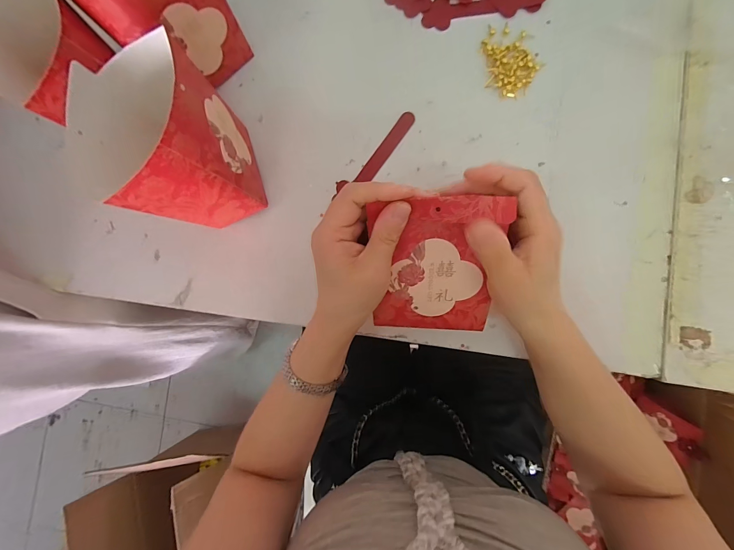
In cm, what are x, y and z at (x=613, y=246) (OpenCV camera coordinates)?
(24.2, -2.8, 31.5)

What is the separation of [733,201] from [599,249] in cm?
12.1

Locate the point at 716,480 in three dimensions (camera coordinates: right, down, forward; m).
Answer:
(0.713, 0.419, 0.655)

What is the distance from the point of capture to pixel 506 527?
0.738ft

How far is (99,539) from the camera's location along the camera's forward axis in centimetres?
75.3

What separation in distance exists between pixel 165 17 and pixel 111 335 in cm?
39.5

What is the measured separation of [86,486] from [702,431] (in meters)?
1.699

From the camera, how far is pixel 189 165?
259 millimetres

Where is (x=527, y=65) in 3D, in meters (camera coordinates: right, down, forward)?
(0.165, -0.216, 0.331)

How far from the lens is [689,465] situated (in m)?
0.714

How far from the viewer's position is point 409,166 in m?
0.345

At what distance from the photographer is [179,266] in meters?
0.372

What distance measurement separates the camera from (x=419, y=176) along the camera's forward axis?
342mm

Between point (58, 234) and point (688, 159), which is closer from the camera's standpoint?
point (688, 159)

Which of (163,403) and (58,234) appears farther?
(163,403)

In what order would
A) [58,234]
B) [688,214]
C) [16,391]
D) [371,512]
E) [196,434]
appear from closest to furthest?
[371,512], [688,214], [16,391], [58,234], [196,434]

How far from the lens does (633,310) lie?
0.309m

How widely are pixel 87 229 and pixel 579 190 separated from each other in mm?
553

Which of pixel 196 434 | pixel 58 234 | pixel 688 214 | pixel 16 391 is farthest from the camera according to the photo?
pixel 196 434

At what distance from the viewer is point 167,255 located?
1.235ft

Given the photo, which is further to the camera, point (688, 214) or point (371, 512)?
point (688, 214)

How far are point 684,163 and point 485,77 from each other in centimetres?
21.0

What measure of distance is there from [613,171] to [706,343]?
0.182 m
